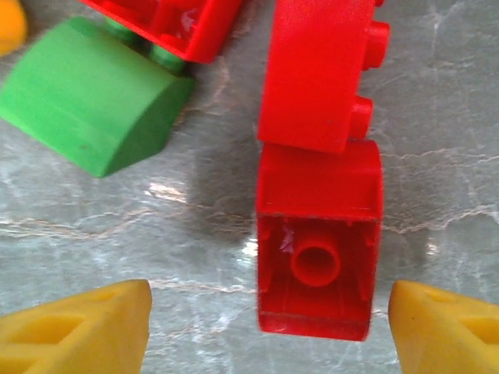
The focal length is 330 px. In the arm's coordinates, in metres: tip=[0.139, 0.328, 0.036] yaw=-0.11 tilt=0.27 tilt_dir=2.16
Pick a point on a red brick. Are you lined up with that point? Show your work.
Red brick: at (316, 263)
Spot straight below the gripper: (271, 295)
Gap right in the image ≈ 0.012 m
Gap up in the image ≈ 0.009 m
Image right, in the arm's axes = (cos(yaw), sin(yaw)) = (cos(-0.11), sin(-0.11)) = (0.994, -0.110)
Image up, in the arm's axes = (-sin(yaw), cos(yaw)) = (0.110, 0.994)
Move = gap right × image right + gap up × image up = 0.012 × (0.994, -0.110) + 0.009 × (0.110, 0.994) = (0.013, 0.008) m
Target = tip + move = (0.139, 0.328) + (0.013, 0.008) = (0.152, 0.336) m
Distance to move = √(0.013² + 0.008²) = 0.015 m
Lined up (within 0.02 m)? 0.015 < 0.02, so yes
